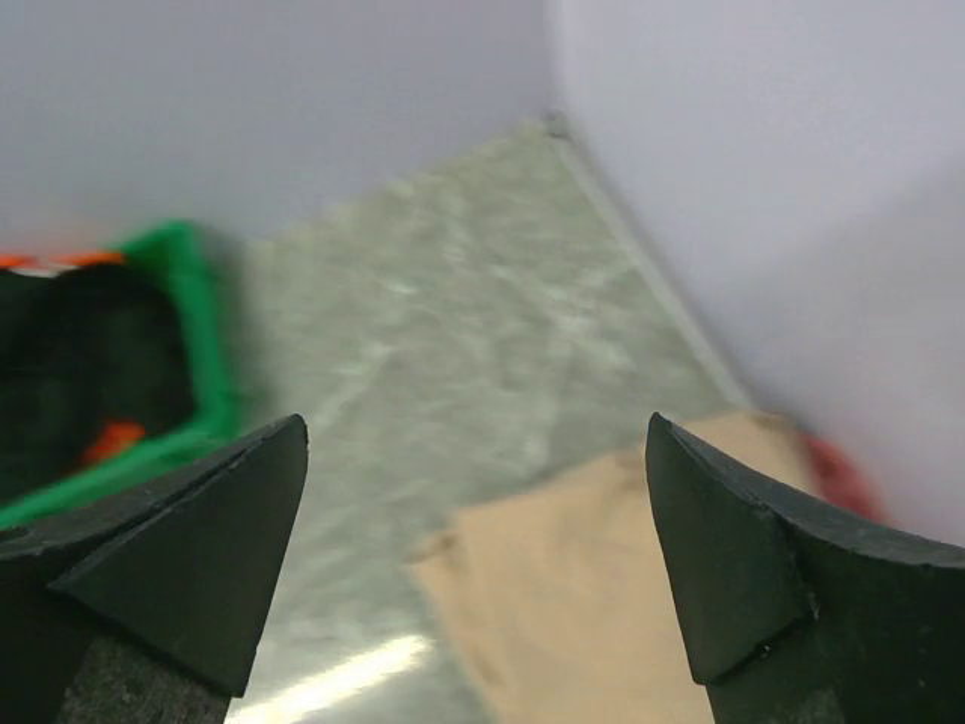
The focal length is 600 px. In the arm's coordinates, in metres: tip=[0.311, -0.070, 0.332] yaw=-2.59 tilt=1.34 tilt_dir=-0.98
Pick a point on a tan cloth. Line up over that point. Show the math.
Tan cloth: pixel (545, 581)
Going straight down, the gripper lands at: (562, 568)
Gap right in the image ~ -0.012 m
Gap up in the image ~ -0.008 m
Image right, in the arm's axes = (cos(yaw), sin(yaw)) = (cos(-2.59), sin(-2.59)) = (-0.852, -0.524)
Image up, in the arm's axes = (-sin(yaw), cos(yaw)) = (0.524, -0.852)
Move = gap right * image right + gap up * image up = -0.012 * (-0.852, -0.524) + (-0.008) * (0.524, -0.852) = (0.006, 0.013) m
New position = tip + move = (0.311, -0.070) + (0.006, 0.013) = (0.317, -0.057) m
Length of the move = sqrt(0.006**2 + 0.013**2) = 0.014 m
Lined up to begin with (within 0.02 m)? 0.014 < 0.02, so yes
